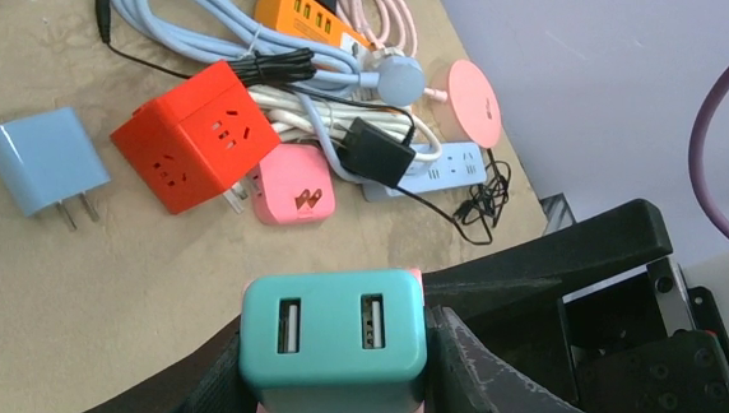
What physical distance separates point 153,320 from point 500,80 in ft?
1.85

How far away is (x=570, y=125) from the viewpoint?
71.2 centimetres

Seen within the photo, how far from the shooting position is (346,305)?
0.387ft

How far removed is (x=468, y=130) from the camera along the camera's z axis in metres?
0.57

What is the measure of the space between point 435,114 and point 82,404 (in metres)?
0.42

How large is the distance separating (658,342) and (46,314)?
0.27 metres

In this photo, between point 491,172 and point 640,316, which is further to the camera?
point 491,172

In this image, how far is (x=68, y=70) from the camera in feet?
1.02

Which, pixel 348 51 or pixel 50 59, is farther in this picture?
pixel 348 51

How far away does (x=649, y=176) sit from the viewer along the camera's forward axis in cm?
69.2

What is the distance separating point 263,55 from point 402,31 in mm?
229

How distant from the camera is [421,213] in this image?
52.2 cm

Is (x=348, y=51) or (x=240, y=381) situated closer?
(x=240, y=381)

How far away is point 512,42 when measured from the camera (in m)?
0.70

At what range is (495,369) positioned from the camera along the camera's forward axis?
3.85 inches

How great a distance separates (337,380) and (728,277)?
150 mm

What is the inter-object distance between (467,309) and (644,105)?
0.56 m

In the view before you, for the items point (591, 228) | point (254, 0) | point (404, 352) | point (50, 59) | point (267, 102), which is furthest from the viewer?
point (254, 0)

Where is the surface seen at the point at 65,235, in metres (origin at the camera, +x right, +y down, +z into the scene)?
(-0.155, 0.015, 0.287)

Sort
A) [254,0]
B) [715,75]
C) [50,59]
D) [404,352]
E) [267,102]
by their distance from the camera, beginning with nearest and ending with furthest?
[404,352] < [50,59] < [267,102] < [254,0] < [715,75]

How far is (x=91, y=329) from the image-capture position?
0.934ft

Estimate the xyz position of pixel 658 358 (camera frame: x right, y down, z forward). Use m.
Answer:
(0.099, 0.051, 0.179)

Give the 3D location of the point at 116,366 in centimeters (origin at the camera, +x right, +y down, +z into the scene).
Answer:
(-13.1, 8.5, 28.9)
